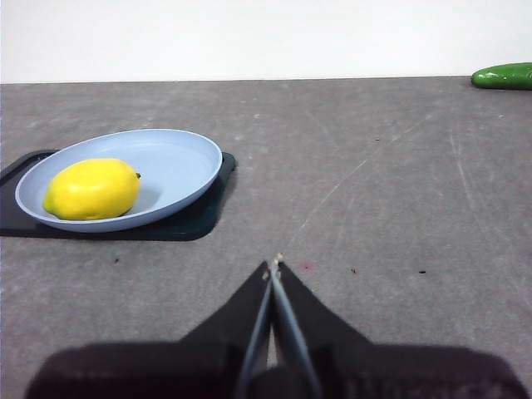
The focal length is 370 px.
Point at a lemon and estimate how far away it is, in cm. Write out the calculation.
Pixel: (95, 189)
Endpoints: (91, 159), (91, 219)
Size in the image = 219 − 159 = 60 px
Physical size ≈ 5.4 cm
Distance = focal length × physical size ÷ size in the image = 370 × 5.4 ÷ 60 = 33.3 cm
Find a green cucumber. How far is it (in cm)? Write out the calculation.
Pixel: (509, 75)
Endpoints: (501, 65), (501, 88)
Size in the image = 88 − 65 = 23 px
Physical size ≈ 3.7 cm
Distance = focal length × physical size ÷ size in the image = 370 × 3.7 ÷ 23 = 59.5 cm
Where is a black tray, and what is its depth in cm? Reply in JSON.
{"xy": [194, 220], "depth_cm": 34.3}
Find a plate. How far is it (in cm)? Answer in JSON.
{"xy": [178, 162], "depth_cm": 43.0}
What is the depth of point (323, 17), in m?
0.67
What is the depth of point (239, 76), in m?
0.74
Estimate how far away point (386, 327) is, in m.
0.25
